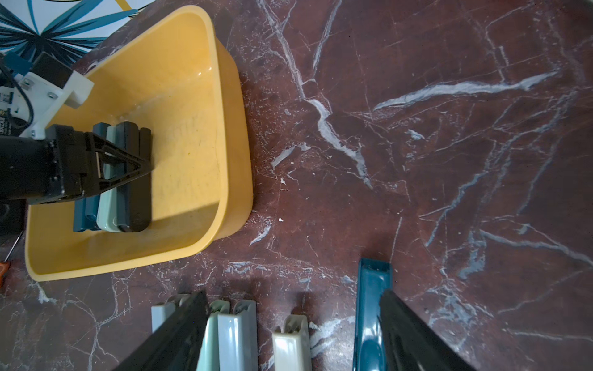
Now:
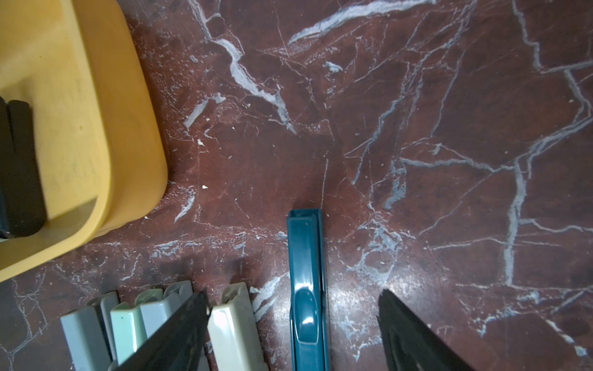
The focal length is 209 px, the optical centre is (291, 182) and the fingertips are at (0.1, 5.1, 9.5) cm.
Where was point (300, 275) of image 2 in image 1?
[370, 326]
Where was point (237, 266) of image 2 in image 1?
[300, 299]
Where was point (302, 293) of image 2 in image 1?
[371, 345]
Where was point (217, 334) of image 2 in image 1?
[281, 362]
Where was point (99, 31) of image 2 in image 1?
[229, 92]
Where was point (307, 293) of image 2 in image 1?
[376, 347]
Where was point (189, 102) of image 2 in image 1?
[278, 146]
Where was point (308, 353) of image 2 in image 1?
out of view
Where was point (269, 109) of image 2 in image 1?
[349, 163]
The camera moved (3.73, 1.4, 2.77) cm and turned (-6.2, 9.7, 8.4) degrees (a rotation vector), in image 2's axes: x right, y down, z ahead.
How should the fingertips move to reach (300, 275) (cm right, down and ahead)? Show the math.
In image 1: (370, 326)
Lens distortion: small
Without the rotation = (370, 326) rotated by (6.2, -9.7, -8.4) degrees = (344, 280)
Shift in x = 344 - 300 = 44 px
Pixels from centre = 344 - 291 = 53 px
Depth = (focal length * move right - pixels from centre * move ahead) / shift = (209 * 3.73 - 53 * 2.77) / 44 = (779.57 - 146.81) / 44 = 632.76 / 44 = 14.4 cm
Right of the camera ~ 0.6 cm
Down from the camera ~ 6.0 cm
From the fingertips = (right, down, depth) - fingertips = (0.6, 6.0, 14.4) - (0.1, 5.1, 9.5) = (0.5, 0.9, 4.9) cm
Would closing now pinch that exact spot? no
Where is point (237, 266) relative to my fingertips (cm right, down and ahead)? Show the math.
In image 1: (300, 299)
Lens distortion: small
Without the rotation = (300, 299) rotated by (6.2, -9.7, -8.4) degrees = (280, 271)
Shift in x = 280 - 237 = 43 px
Pixels from centre = 280 - 291 = -11 px
Depth = (focal length * move right - pixels from centre * move ahead) / shift = (209 * 3.73 - (-11) * 2.77) / 43 = (779.57 - (-30.47)) / 43 = 810.04 / 43 = 18.8 cm
Right of the camera ~ -4.9 cm
Down from the camera ~ 7.1 cm
From the fingertips = (right, down, depth) - fingertips = (-4.9, 7.1, 18.8) - (0.1, 5.1, 9.5) = (-5.0, 2.0, 9.3) cm
Would closing now pinch that exact spot? no
